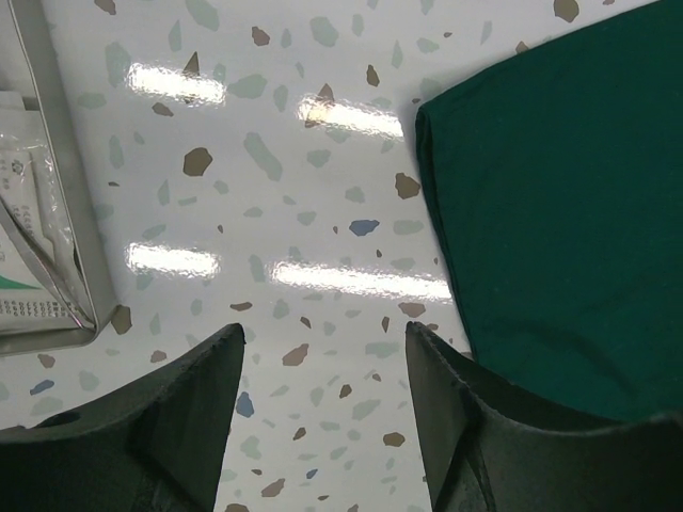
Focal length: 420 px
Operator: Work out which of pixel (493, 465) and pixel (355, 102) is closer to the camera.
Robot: pixel (493, 465)
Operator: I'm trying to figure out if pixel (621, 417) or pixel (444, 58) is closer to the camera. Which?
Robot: pixel (444, 58)
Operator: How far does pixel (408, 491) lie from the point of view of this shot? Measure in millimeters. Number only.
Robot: 351
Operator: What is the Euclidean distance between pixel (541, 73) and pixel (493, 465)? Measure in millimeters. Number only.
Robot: 264
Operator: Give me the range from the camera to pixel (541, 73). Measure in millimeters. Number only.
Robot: 260
